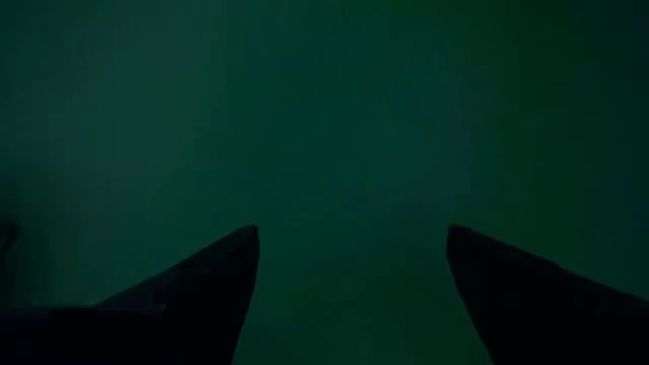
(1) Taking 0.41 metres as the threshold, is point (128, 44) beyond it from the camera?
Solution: no
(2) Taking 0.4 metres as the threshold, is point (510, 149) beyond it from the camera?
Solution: no
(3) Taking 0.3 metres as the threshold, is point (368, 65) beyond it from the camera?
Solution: no
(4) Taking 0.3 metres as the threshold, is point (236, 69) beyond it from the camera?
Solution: no
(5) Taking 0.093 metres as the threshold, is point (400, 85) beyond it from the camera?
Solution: yes
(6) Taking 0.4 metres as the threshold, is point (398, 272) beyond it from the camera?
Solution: no
